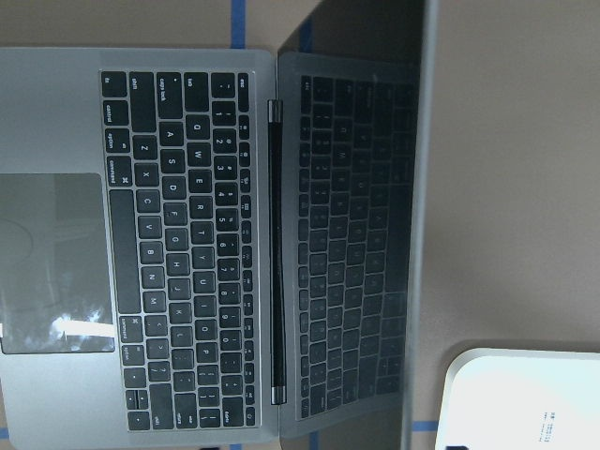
Work out whether point (578, 198) or point (97, 41) is the more distant one.
A. point (97, 41) B. point (578, 198)
Answer: B.
Between point (1, 195) and point (199, 358), what's the distance?
A. 4.7 inches B. 7.4 inches C. 11.6 inches D. 3.0 inches
Answer: B.
So how far away from us is point (14, 368) in this picture?
A. 13.1 inches B. 21.2 inches
Answer: A.
Distance between point (589, 65) and point (14, 368) please
A. 19.4 inches B. 40.9 inches C. 86.2 inches
Answer: A.
Point (199, 358) is less than 33 inches from camera, true?
A. Yes B. No
Answer: A.
